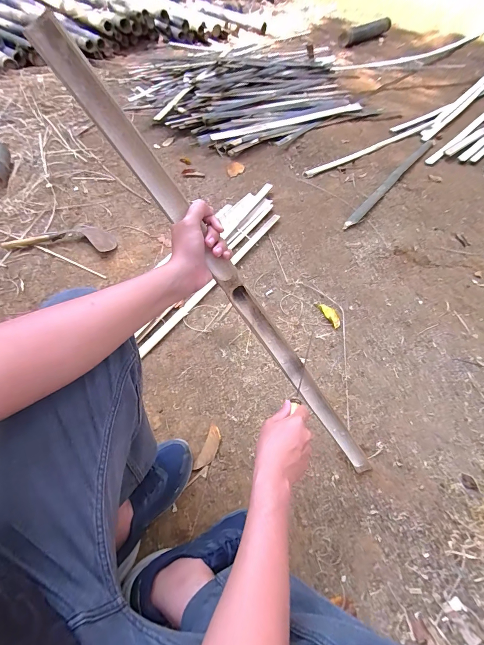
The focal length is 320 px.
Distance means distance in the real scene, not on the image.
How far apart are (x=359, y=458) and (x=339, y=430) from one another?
0.10 m

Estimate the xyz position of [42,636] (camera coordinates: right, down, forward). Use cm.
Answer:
(-16.7, 26.2, 26.3)

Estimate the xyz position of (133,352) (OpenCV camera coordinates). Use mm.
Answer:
(-154, 42, 450)

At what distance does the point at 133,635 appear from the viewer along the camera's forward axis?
0.35 metres

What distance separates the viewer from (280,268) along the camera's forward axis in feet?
3.50

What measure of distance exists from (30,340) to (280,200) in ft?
3.75

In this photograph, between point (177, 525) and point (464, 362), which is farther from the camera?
point (464, 362)

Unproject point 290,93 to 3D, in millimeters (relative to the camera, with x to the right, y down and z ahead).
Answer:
(266, -1259, 1734)

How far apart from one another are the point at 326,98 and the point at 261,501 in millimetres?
2018

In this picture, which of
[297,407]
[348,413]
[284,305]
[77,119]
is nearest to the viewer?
[297,407]

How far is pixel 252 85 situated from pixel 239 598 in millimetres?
2053

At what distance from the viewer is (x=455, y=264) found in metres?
1.09

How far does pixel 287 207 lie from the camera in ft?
4.14

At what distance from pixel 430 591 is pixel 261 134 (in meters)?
1.71

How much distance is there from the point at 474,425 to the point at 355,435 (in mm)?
288

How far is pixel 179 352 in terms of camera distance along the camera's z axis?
886mm

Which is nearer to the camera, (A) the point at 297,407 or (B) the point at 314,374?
(A) the point at 297,407

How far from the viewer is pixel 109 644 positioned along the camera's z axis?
332 mm

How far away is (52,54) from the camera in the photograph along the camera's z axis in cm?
36.1

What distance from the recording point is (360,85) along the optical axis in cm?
201.4

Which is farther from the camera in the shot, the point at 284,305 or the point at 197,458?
the point at 284,305

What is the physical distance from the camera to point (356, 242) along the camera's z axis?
3.733 feet

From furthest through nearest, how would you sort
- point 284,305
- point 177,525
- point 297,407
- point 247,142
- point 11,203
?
point 247,142 > point 11,203 > point 284,305 > point 177,525 > point 297,407
